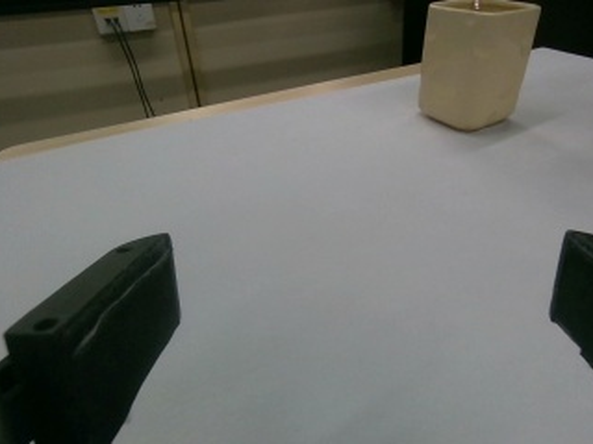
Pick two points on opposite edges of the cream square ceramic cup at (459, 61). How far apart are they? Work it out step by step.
Physical size ≈ 9.5 cm
Endpoints: (424, 57), (525, 70)
Apparent size = sqrt((525 - 424)^2 + (70 - 57)^2) = 102 px
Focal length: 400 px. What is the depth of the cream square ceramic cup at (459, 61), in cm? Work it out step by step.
Depth = focal length * physical size / apparent size = 400 * 9.5 / 102 = 37.3 cm
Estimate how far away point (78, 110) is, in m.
1.272
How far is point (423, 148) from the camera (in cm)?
36.7
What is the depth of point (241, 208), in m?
0.294
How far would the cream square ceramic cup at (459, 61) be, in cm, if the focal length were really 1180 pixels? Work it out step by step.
Depth = focal length * physical size / apparent size = 1180 * 9.5 / 102 = 109.9 cm
